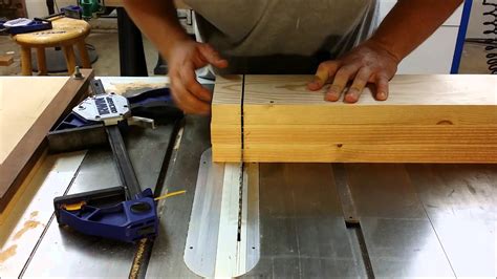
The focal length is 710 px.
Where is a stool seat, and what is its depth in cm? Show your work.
Position in the image: (53, 39)
Edges: (21, 52), (88, 34)
Span in the image = sqrt((88 - 21)^2 + (52 - 34)^2) = 69 px
Real span: about 30.0 cm
Depth = focal length * real span / span in the image = 710 * 30.0 / 69 = 308.7 cm
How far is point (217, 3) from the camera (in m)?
1.565
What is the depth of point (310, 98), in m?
1.396
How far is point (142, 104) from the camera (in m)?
1.523
